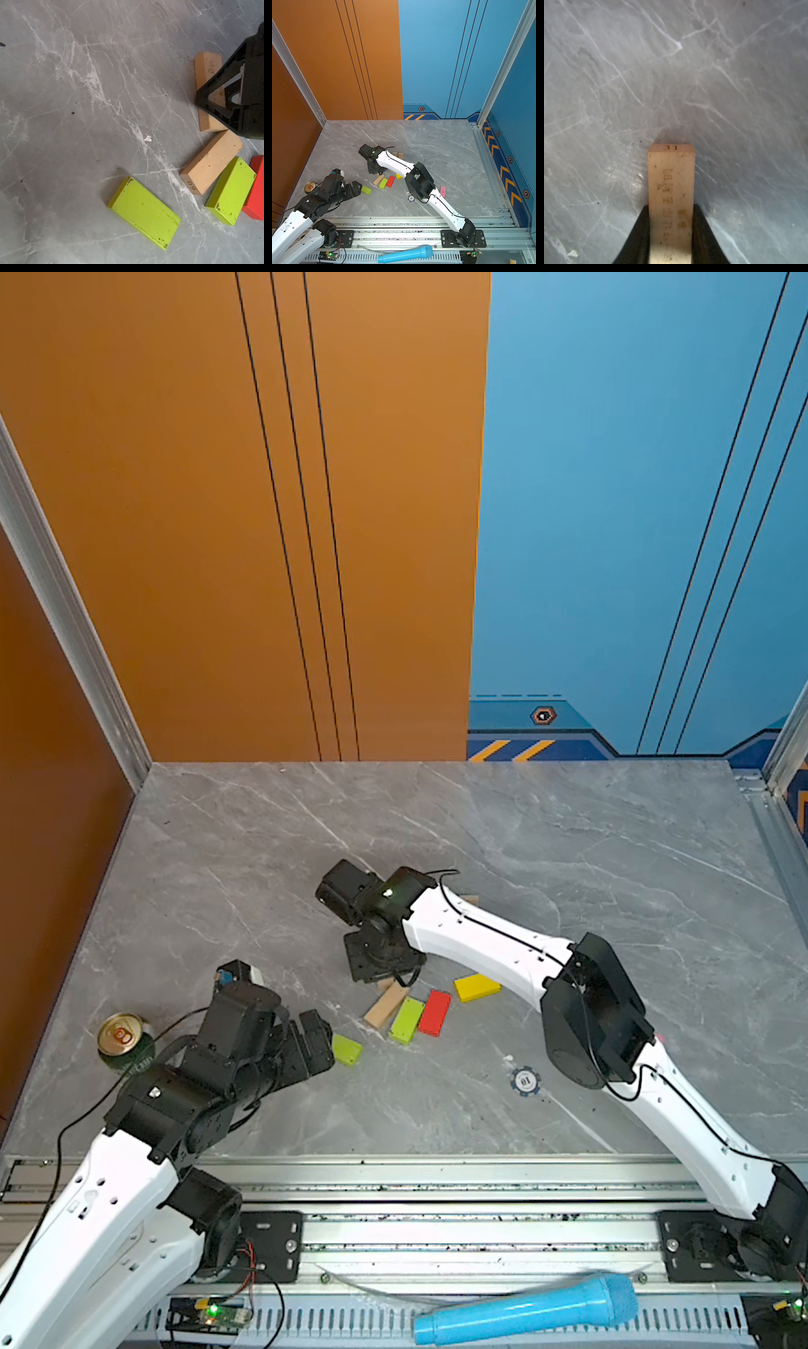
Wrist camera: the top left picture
From one end to the other, the lone lime block at (144, 211) is roughly 63 millimeters.
For the lone lime block at (144, 211), the width is 30 millimeters.
The camera sees the lone lime block at (144, 211) at a depth of 183 millimeters.
